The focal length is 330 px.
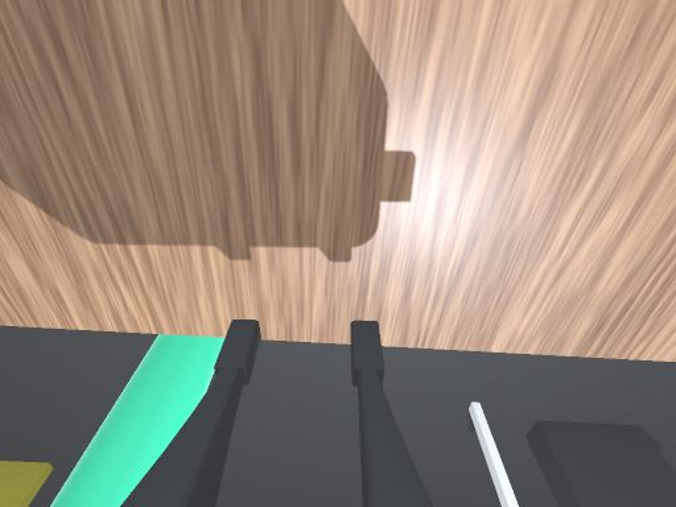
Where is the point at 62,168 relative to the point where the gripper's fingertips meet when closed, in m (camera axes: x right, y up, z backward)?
(-0.078, 0.051, -0.002)

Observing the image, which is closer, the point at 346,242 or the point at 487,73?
the point at 487,73

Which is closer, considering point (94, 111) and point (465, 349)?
point (94, 111)

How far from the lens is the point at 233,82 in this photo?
91 millimetres

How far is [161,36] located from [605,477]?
2119 mm

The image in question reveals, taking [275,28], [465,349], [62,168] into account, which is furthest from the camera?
[465,349]

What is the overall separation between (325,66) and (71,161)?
3.33 inches

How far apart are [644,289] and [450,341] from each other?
0.076m

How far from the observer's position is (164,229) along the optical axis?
11.7 centimetres

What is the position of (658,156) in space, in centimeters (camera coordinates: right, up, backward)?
(9.8, 3.0, -10.1)

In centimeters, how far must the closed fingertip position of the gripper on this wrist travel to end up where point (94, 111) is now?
8.9

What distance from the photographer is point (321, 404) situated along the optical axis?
5.324 feet

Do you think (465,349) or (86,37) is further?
(465,349)

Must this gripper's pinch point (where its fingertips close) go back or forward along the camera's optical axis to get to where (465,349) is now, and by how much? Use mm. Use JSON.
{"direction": "forward", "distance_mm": 45}

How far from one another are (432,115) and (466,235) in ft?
0.143

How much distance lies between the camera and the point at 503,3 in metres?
0.081

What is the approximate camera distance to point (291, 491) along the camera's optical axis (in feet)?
7.024

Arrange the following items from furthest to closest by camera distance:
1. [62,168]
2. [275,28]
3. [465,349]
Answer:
1. [465,349]
2. [62,168]
3. [275,28]

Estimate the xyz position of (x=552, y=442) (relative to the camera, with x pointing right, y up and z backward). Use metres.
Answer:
(1.023, -0.903, -1.576)

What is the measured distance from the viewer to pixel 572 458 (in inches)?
59.80

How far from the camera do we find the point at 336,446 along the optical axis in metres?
1.834

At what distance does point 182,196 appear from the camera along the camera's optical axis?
0.110m

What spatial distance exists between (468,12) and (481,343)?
0.401ft

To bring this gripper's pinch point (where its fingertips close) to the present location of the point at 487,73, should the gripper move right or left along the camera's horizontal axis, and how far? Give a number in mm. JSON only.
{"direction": "right", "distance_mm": 51}

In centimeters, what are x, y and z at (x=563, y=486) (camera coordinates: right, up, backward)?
(99.5, -103.0, -146.0)

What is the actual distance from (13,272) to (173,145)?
9.0cm

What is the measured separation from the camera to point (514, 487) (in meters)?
2.067
